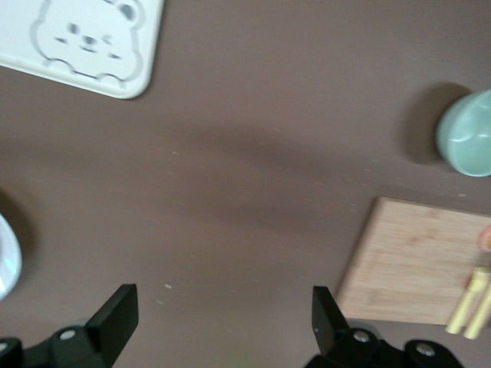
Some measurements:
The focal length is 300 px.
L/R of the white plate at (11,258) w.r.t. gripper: left
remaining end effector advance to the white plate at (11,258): 23.2 centimetres
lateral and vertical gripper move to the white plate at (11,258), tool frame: 30.7 centimetres to the left / 6.7 centimetres down
